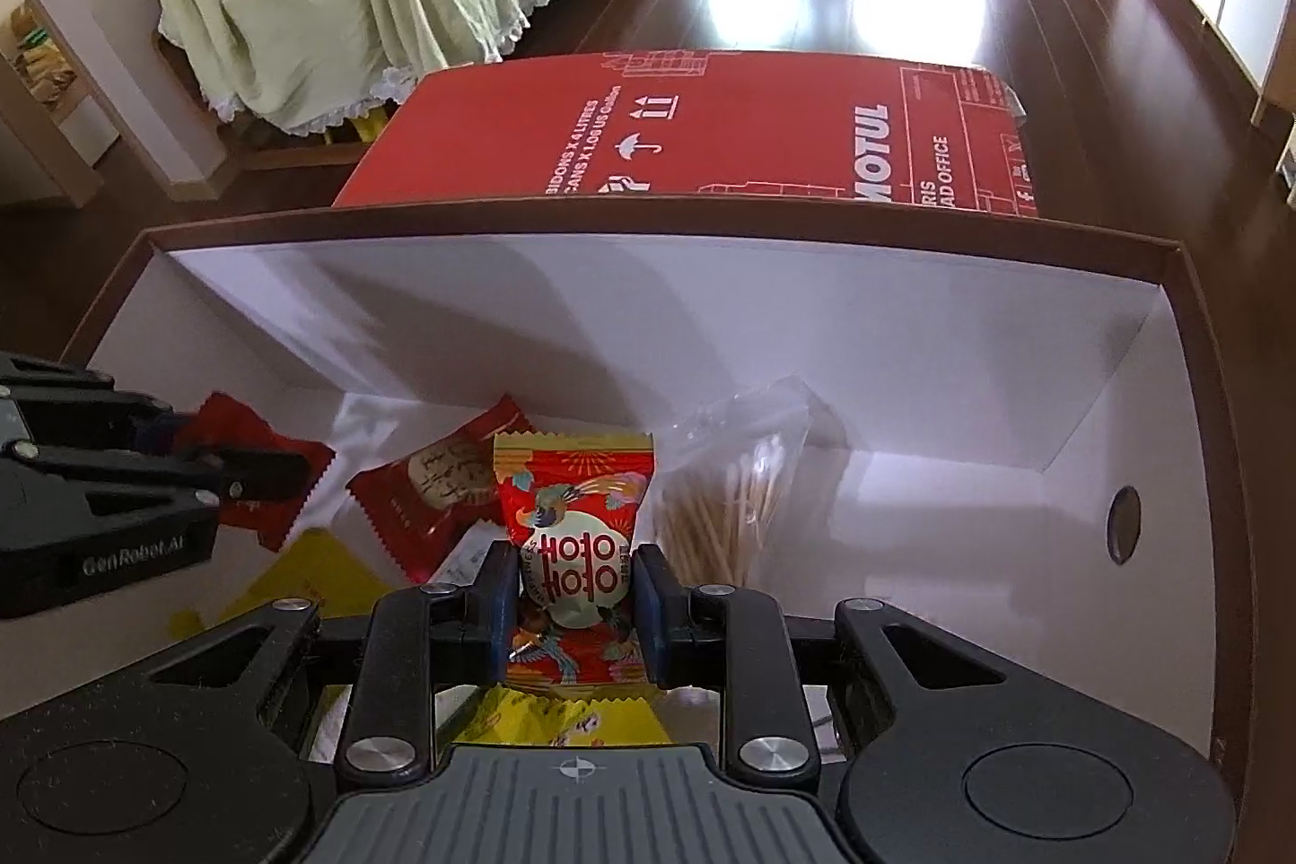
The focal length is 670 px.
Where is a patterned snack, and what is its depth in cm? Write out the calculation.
Pixel: (570, 493)
Endpoints: (569, 627), (574, 437)
Size in the image = sqrt((574 - 569)**2 + (627 - 437)**2) = 190 px
Physical size ~ 4.1 cm
Distance from the camera = focal length * physical size / size in the image = 670 * 4.1 / 190 = 14.5 cm
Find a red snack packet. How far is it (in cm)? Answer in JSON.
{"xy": [421, 501], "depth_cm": 23.1}
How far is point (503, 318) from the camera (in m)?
0.209
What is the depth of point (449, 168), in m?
0.377
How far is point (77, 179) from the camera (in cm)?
210.2
